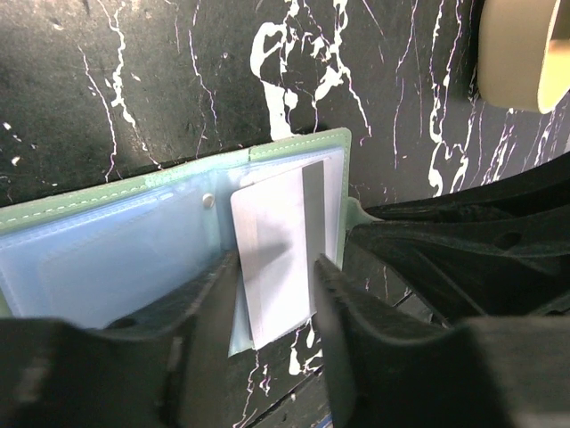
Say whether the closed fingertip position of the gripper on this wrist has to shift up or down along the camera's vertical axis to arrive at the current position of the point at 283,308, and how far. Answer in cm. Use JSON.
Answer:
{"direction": "down", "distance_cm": 2.7}

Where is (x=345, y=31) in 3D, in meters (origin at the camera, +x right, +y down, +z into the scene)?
(0.030, -0.083, 0.155)

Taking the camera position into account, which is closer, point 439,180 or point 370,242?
point 370,242

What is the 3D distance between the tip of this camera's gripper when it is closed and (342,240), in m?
0.06

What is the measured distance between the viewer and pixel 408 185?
0.24m

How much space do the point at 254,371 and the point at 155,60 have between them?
0.541 ft

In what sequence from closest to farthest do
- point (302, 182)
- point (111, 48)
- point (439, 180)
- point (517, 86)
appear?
point (111, 48)
point (302, 182)
point (517, 86)
point (439, 180)

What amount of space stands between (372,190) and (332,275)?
11.3 cm

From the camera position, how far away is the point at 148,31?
0.344 ft

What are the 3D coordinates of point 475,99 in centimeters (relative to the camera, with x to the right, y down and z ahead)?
(14.8, -8.8, 26.1)

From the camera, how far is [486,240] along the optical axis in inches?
5.11

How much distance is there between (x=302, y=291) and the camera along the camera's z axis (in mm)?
180

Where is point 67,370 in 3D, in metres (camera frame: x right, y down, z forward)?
(-0.022, 0.016, 0.036)

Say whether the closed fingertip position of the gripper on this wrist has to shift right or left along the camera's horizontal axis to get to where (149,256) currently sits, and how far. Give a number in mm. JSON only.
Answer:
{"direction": "left", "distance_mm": 44}

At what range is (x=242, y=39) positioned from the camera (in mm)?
125

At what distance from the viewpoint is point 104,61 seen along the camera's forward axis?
0.10m

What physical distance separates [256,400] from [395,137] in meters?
0.18

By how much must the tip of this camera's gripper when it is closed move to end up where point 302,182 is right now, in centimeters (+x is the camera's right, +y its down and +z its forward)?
(1.2, -3.4, 0.7)

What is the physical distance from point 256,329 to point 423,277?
86 mm

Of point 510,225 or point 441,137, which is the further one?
point 441,137

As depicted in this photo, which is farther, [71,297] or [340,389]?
[71,297]

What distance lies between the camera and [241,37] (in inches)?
4.91

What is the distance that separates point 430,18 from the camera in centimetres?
19.2

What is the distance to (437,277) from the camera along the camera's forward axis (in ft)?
0.54

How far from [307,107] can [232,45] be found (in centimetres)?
4.6

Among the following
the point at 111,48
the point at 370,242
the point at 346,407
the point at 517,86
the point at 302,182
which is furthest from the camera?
the point at 517,86

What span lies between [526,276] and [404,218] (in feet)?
0.18
